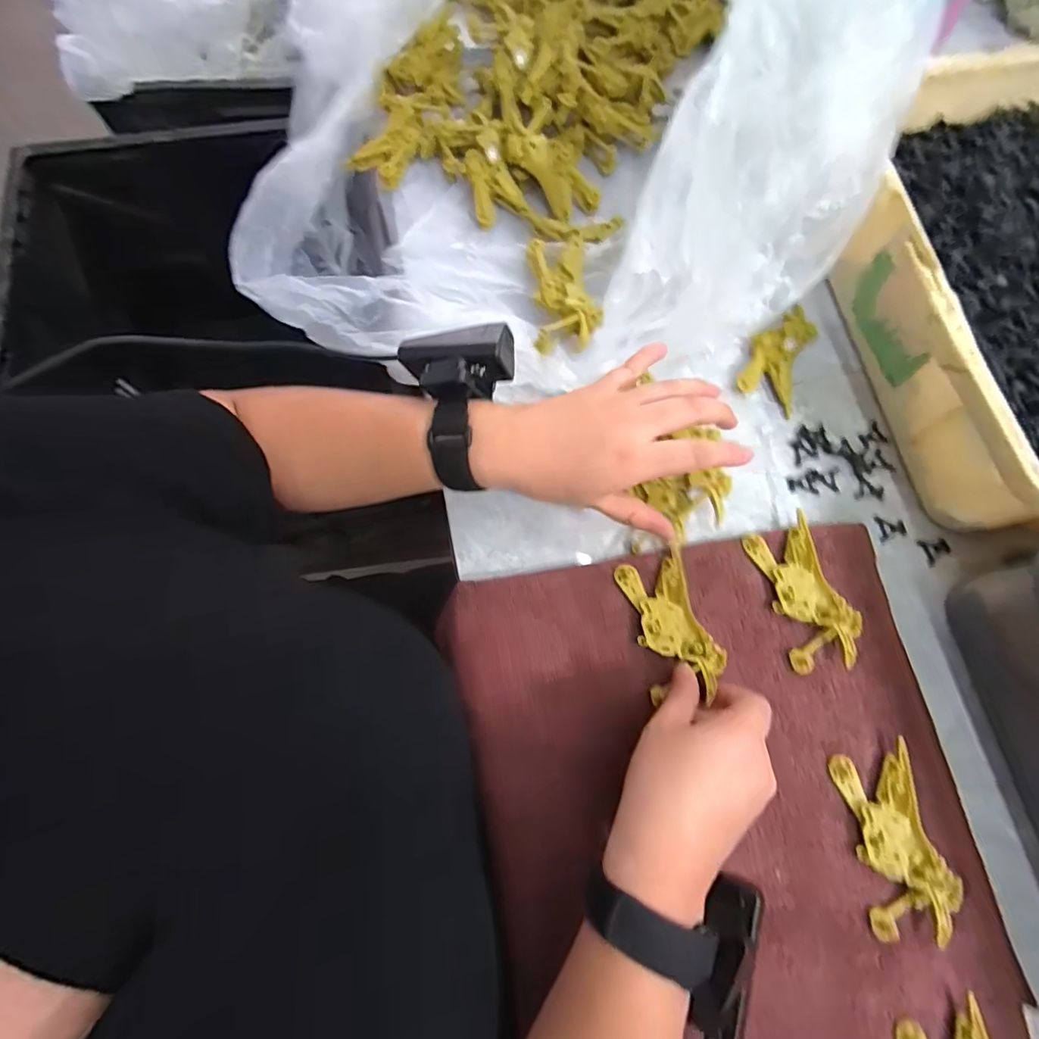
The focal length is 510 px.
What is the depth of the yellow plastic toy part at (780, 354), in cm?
41.5
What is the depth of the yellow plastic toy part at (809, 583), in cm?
36.0
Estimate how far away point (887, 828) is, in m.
0.309
